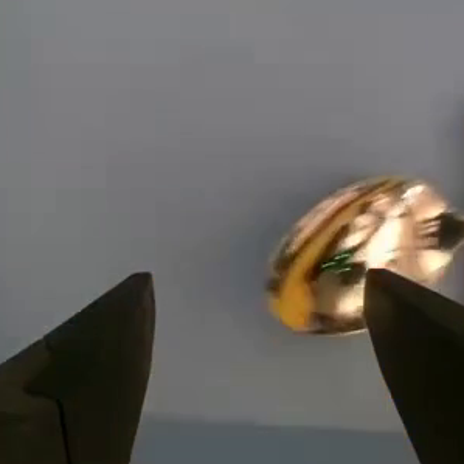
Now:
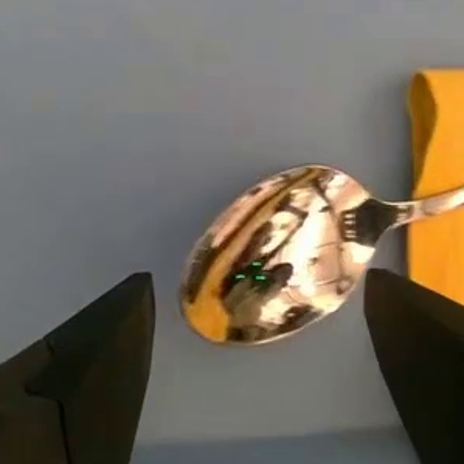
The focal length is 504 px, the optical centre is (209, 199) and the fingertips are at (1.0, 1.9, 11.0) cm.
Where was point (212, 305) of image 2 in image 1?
[296, 295]
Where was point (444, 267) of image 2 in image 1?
out of view
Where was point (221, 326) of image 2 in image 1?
[302, 315]
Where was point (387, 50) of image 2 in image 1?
out of view
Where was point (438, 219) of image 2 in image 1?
out of view
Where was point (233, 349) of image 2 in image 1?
[312, 339]
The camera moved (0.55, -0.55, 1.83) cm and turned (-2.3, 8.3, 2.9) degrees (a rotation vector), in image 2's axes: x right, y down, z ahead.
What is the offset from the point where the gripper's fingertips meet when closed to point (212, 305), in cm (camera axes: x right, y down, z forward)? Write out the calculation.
Same point in image 1: (296, 295)
Lens distortion: small
Corrected for the turn = (296, 295) rotated by (2.3, -8.3, -2.9) degrees = (226, 270)
Disparity in y = 270 − 305 = -35 px
Pixels from centre = 270 − 199 = 71 px
Depth = (focal length × move down − pixels from centre × move ahead) ÷ disparity = (504 × (-0.55) − 71 × 1.83) ÷ (-35) = (-277.2 − 129.93) ÷ (-35) = -407.13 ÷ (-35) = 11.6 cm
Right of the camera = (x − centre x) × depth ÷ focal length = (212 − 209) × 11.6 ÷ 504 = 0.1 cm
Down from the camera = (y − centre y) × depth ÷ focal length = (305 − 199) × 11.6 ÷ 504 = 2.4 cm
Offset = (right, down, depth) − fingertips = (0.1, 2.4, 11.6) − (1.0, 1.9, 11.0) = (-0.9, 0.5, 0.6) cm
Between the fingers? yes
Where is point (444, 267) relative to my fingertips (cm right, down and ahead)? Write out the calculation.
Same point in image 1: out of view, so can't triangulate
Depth ≈ 15.5 cm
Right of the camera = (x − centre x) × depth ÷ focal length = (444 − 209) × 15.5 ÷ 504 = 7.2 cm
Down from the camera = (y − centre y) × depth ÷ focal length = (267 − 199) × 15.5 ÷ 504 = 2.1 cm
Offset = (right, down, depth) − fingertips = (7.2, 2.1, 15.5) − (1.0, 1.9, 11.0) = (6.2, 0.2, 4.5) cm
Between the fingers? no
